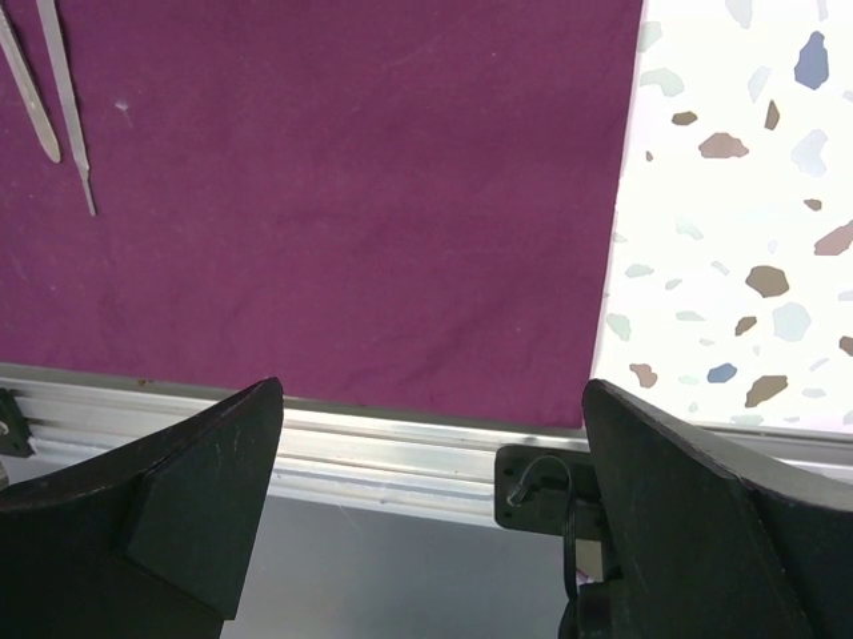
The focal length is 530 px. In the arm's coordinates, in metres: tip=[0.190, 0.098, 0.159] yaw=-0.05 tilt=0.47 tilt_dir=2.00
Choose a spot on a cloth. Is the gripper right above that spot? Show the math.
Cloth: pixel (356, 196)
Going straight down, the gripper lands at: (498, 239)
Gap right in the image ≈ -0.078 m
Gap up in the image ≈ 0.019 m
Image right, in the arm's axes = (cos(yaw), sin(yaw)) = (cos(-0.05), sin(-0.05)) = (0.999, -0.050)
Image up, in the arm's axes = (-sin(yaw), cos(yaw)) = (0.050, 0.999)
Move = gap right × image right + gap up × image up = -0.078 × (0.999, -0.050) + 0.019 × (0.050, 0.999) = (-0.077, 0.023) m
New position = tip + move = (0.190, 0.098) + (-0.077, 0.023) = (0.113, 0.121) m
Distance to move = √((-0.077)² + 0.023²) = 0.080 m
Lined up (within 0.02 m)? 0.080 ≥ 0.02, so no
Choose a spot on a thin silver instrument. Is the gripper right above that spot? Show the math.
Thin silver instrument: pixel (33, 112)
Going straight down, the gripper lands at: (498, 239)
Gap right in the image ≈ -0.274 m
Gap up in the image ≈ 0.059 m
Image right, in the arm's axes = (cos(yaw), sin(yaw)) = (cos(-0.05), sin(-0.05)) = (0.999, -0.050)
Image up, in the arm's axes = (-sin(yaw), cos(yaw)) = (0.050, 0.999)
Move = gap right × image right + gap up × image up = -0.274 × (0.999, -0.050) + 0.059 × (0.050, 0.999) = (-0.271, 0.073) m
New position = tip + move = (0.190, 0.098) + (-0.271, 0.073) = (-0.081, 0.171) m
Distance to move = √((-0.271)² + 0.073²) = 0.281 m
Lined up (within 0.02 m)? 0.281 ≥ 0.02, so no
